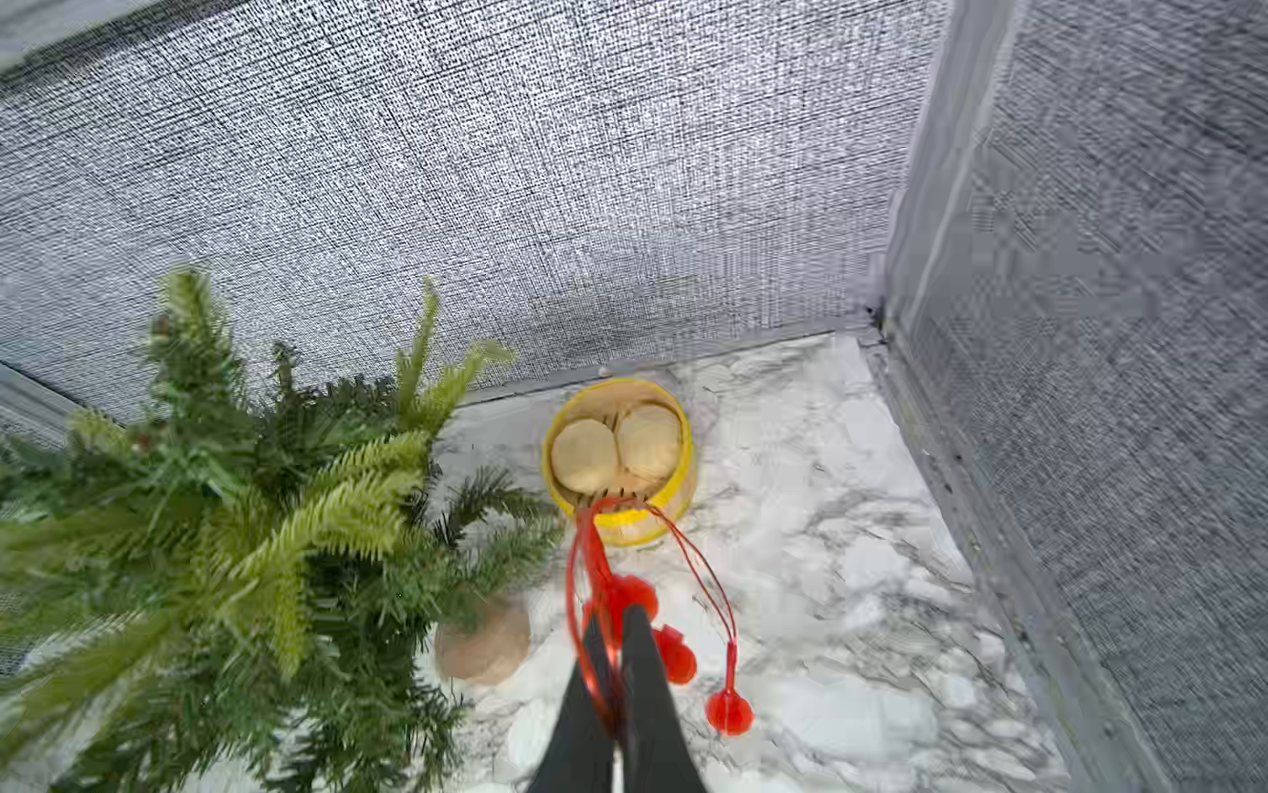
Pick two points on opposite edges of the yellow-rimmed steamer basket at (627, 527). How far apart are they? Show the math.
Real span ≈ 16.6 cm
Edges: (543, 446), (693, 451)
Apparent span = √((693 − 543)² + (451 − 446)²) = 150 px
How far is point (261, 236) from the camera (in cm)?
47.6
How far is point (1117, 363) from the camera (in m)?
0.318
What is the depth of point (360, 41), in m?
0.343
